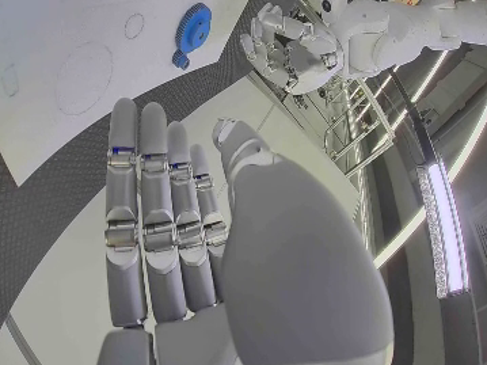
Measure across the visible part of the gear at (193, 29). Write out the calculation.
Actual span ≈ 5.6 cm
Edge pixels: (183, 51), (204, 7)
Span in the image = √((204 - 183)² + (51 - 7)²) = 49 px
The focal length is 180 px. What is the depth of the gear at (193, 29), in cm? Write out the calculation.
Depth = focal length · actual span / span in the image = 180 · 5.6 / 49 = 20.6 cm
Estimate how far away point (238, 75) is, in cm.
60.5
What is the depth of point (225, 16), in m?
0.261
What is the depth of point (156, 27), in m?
0.157
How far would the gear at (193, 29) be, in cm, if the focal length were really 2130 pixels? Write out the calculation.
Depth = focal length · actual span / span in the image = 2130 · 5.6 / 49 = 243.4 cm
